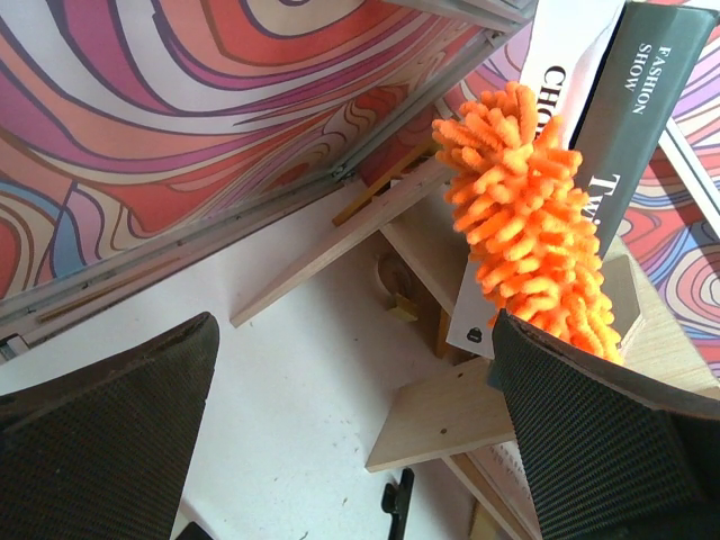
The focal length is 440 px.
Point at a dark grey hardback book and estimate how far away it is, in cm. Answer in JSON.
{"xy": [658, 42], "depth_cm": 19.9}
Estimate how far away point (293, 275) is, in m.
0.441
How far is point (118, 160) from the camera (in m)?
0.325
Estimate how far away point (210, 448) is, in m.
0.433
